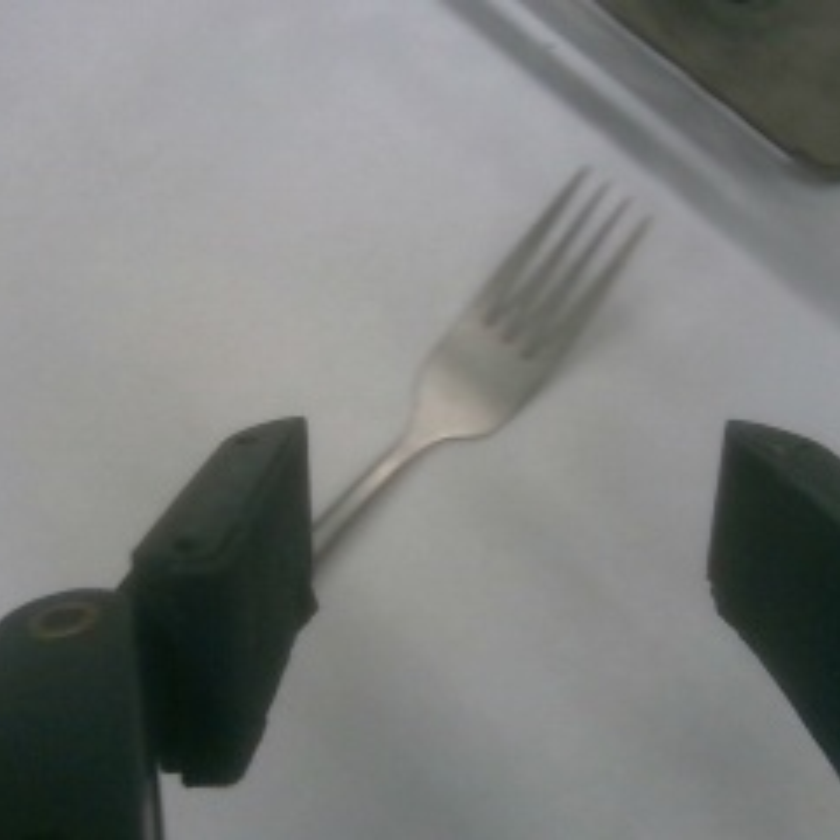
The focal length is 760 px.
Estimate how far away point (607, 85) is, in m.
0.180
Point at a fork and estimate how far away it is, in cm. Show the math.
Location: (526, 330)
Edge pixels: (436, 343), (519, 408)
Size in pixels = sqrt((519 - 436)**2 + (408 - 343)**2) = 105 px
Actual size ~ 2.4 cm
Distance = focal length * actual size / size in pixels = 760 * 2.4 / 105 = 17.4 cm
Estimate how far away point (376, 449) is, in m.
0.172
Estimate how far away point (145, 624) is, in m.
0.068
